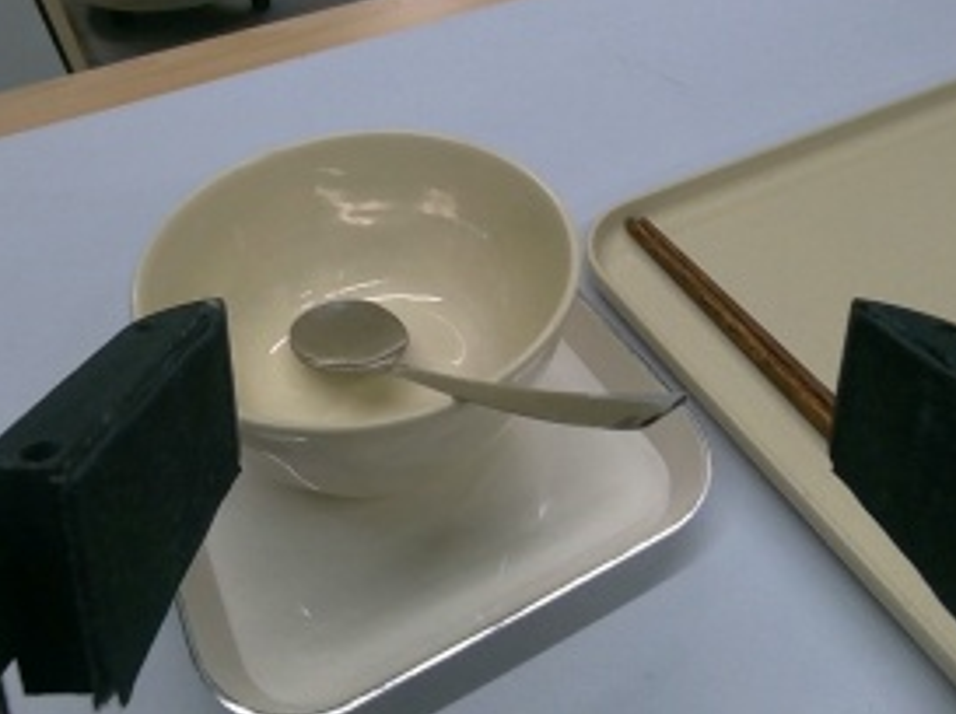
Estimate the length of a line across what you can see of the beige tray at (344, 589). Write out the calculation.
Real span ≈ 14.0 cm
Opposite edges: (184, 617), (695, 510)
Span in pixels = √((695 - 184)² + (617 - 510)²) = 522 px
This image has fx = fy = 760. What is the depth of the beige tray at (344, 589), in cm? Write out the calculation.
Depth = focal length · real span / span in pixels = 760 · 14.0 / 522 = 20.4 cm
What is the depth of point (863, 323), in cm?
9.0
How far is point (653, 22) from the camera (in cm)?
44.3
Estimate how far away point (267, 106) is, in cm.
39.2
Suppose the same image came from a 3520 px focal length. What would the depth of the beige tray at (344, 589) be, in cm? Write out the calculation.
Depth = focal length · real span / span in pixels = 3520 · 14.0 / 522 = 94.4 cm
